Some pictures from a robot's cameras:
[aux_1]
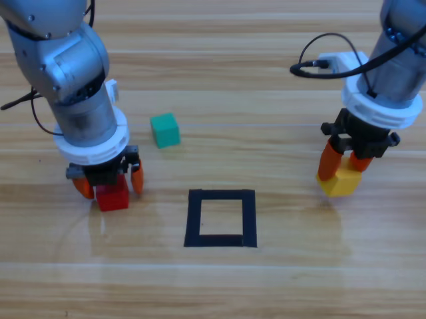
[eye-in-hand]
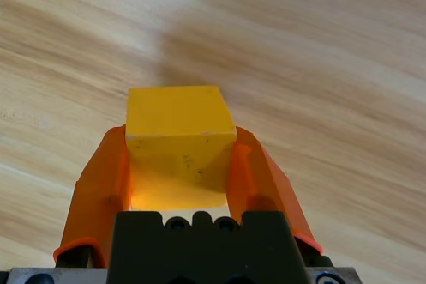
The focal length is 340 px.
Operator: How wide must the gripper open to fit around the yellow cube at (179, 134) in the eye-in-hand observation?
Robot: Approx. 40 millimeters.
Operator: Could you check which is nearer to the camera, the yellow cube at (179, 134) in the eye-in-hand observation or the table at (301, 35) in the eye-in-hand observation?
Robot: The yellow cube.
